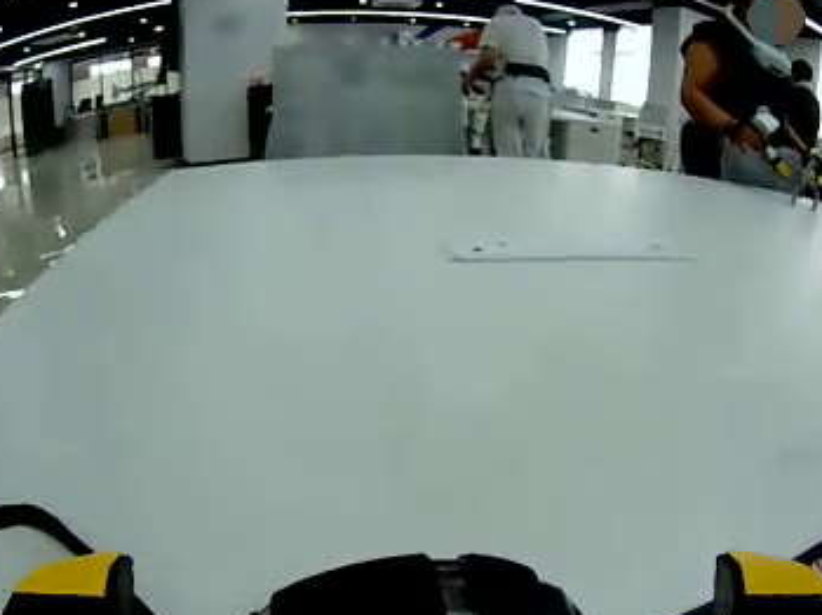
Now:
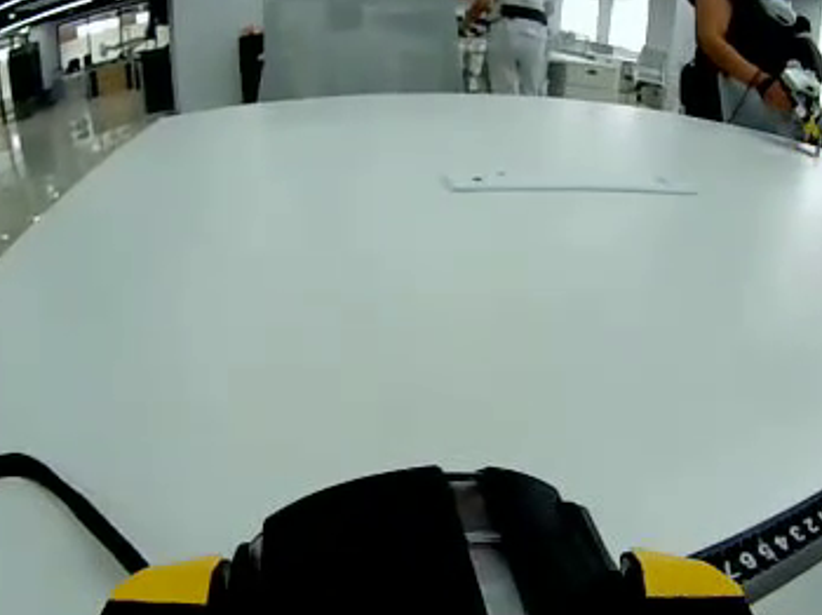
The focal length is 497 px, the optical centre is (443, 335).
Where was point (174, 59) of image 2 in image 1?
[184, 106]
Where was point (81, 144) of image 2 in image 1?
[89, 185]
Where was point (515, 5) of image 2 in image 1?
[519, 63]
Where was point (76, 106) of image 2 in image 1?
[86, 146]
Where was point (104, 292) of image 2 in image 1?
[113, 349]
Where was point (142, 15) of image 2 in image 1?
[154, 59]
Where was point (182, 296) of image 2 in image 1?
[189, 360]
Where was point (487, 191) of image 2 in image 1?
[488, 261]
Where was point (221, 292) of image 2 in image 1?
[229, 358]
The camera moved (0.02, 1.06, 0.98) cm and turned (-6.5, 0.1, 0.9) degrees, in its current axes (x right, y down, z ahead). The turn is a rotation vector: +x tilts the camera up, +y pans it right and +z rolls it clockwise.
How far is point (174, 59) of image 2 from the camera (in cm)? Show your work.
In image 1: (184, 106)
Lens distortion: too large to triangulate
Depth by eye ≈ 361.6 cm
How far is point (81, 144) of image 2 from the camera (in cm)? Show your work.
In image 1: (89, 185)
Lens distortion: too large to triangulate
Depth by eye ≈ 338.5 cm
